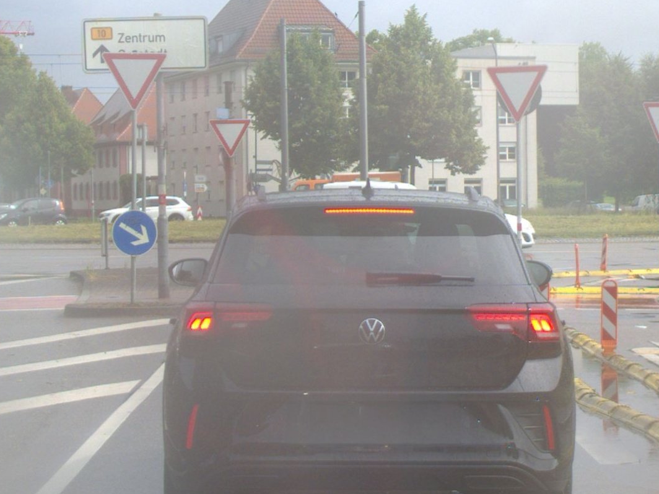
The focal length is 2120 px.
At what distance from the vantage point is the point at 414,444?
864 cm

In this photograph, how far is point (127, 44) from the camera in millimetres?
31236

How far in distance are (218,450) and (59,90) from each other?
1907 cm

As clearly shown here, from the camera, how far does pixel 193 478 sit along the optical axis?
8591mm

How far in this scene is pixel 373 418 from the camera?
8530 millimetres

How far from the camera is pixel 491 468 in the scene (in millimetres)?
8530

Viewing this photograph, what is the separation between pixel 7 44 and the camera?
101 feet

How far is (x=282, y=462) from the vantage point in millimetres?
8478

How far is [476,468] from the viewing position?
8545mm

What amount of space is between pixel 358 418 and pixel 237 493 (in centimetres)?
58

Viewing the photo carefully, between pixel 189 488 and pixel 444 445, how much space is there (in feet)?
3.43

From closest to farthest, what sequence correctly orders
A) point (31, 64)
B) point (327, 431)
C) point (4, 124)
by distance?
point (327, 431)
point (4, 124)
point (31, 64)

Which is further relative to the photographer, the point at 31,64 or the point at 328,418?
the point at 31,64

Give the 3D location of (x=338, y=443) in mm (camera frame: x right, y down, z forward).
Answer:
(36, 789, 8577)

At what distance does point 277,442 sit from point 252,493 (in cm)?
24

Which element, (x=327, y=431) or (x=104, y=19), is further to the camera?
(x=104, y=19)

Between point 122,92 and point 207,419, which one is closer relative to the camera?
point 207,419

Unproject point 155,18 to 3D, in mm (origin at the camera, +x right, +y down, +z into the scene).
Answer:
(-2559, -3352, 31293)

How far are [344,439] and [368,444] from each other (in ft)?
0.64

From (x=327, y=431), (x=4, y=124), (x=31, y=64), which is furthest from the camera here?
(x=31, y=64)

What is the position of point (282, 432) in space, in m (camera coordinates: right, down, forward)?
(-0.19, 0.74, 8.52)

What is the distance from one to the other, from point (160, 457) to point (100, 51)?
22.8 metres

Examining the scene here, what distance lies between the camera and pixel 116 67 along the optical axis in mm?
31261
